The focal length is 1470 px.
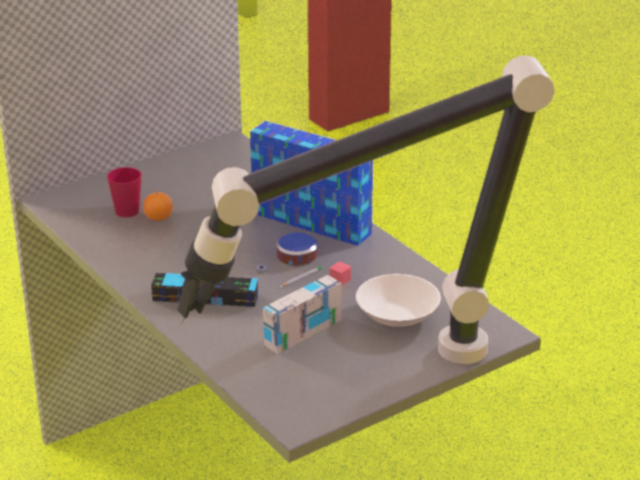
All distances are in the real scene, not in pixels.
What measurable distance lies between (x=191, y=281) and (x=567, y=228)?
2.199 metres

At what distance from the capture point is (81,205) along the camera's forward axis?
323.8 centimetres

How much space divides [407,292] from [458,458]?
81.0cm

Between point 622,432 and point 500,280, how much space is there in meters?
0.740

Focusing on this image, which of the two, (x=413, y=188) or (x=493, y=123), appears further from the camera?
(x=493, y=123)

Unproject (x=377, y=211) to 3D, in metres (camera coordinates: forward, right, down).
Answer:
(4.601, 0.180, -0.089)

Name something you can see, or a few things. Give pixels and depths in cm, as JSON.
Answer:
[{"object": "can", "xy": [296, 249], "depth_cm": 300.5}, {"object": "bowl", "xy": [398, 299], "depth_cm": 289.7}]

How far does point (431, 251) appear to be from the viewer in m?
4.393

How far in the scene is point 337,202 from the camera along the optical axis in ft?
10.029

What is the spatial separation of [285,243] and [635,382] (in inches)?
49.39

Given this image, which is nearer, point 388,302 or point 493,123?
point 388,302

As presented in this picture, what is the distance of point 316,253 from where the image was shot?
3030 millimetres

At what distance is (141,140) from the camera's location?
3.396 metres

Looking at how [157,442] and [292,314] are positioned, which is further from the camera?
[157,442]

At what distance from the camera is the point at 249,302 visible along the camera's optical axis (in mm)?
2881

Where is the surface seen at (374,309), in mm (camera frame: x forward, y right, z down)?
(2866, 106, 136)

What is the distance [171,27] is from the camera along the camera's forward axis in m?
3.311

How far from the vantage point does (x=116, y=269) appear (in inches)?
118.48
